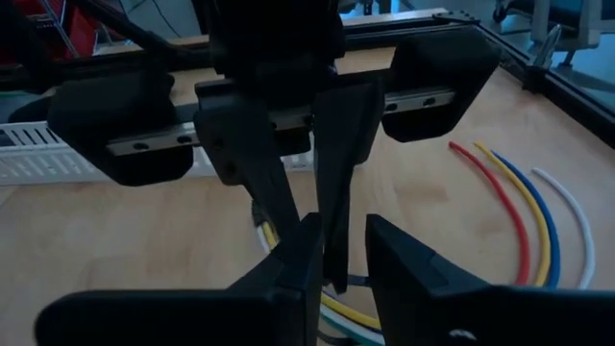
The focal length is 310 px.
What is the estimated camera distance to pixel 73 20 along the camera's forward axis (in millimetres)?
1891

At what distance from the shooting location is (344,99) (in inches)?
5.22

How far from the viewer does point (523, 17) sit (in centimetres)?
156.3

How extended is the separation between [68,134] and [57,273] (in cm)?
18.8

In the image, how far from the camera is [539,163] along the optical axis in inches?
11.35

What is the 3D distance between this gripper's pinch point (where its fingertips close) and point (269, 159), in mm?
42

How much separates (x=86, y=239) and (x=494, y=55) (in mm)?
322

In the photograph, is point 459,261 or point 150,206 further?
point 150,206

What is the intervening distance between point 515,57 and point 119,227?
0.498 m

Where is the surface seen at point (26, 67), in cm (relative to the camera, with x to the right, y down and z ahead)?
(-43.2, -16.2, 48.0)

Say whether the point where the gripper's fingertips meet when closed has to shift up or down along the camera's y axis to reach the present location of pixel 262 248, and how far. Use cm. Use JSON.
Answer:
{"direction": "down", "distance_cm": 4.0}

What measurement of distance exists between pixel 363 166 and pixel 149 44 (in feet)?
1.371

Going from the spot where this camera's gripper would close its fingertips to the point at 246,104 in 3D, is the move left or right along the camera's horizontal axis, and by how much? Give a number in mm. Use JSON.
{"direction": "left", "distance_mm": 36}

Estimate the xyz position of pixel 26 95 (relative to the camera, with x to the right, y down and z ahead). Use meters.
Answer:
(-0.363, -0.100, 0.403)

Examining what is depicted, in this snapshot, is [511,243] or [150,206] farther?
[150,206]

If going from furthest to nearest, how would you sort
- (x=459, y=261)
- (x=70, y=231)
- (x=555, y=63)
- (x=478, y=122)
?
1. (x=555, y=63)
2. (x=478, y=122)
3. (x=70, y=231)
4. (x=459, y=261)

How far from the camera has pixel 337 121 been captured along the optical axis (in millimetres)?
131

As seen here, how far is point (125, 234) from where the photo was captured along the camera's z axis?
270 mm

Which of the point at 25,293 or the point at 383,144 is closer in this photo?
the point at 25,293

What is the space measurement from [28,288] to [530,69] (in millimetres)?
544

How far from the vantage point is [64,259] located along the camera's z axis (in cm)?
25.5

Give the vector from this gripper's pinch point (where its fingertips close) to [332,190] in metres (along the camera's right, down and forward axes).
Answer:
(-0.001, -0.012, 0.017)

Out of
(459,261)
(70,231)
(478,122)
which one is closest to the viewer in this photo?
(459,261)

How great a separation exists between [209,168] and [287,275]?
0.859 feet

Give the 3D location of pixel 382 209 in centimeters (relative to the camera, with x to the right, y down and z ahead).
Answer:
(6.3, 3.0, 26.6)

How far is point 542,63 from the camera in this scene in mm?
379

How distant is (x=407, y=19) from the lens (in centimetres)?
57.5
